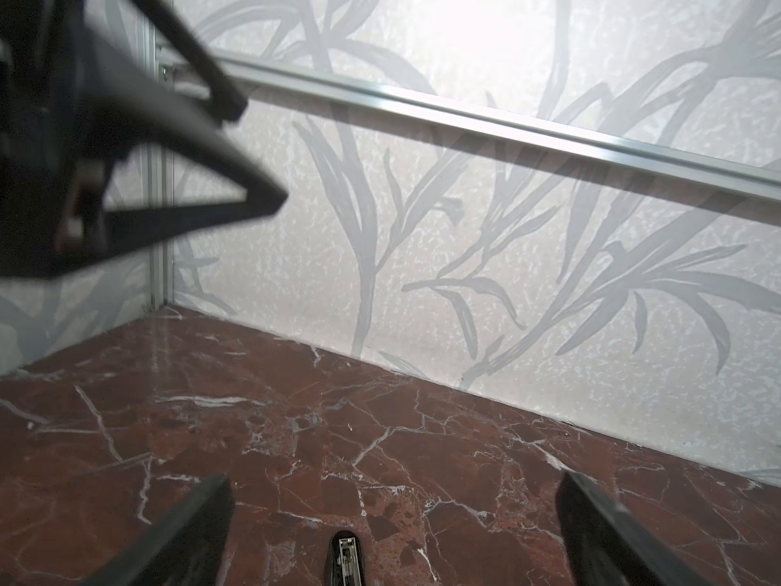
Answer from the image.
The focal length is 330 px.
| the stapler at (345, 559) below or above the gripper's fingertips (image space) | below |
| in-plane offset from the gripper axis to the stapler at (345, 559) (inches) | left by 1.3, down by 7.8 |
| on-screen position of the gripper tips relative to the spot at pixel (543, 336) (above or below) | below |
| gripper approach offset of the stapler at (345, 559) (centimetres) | 8.3 |
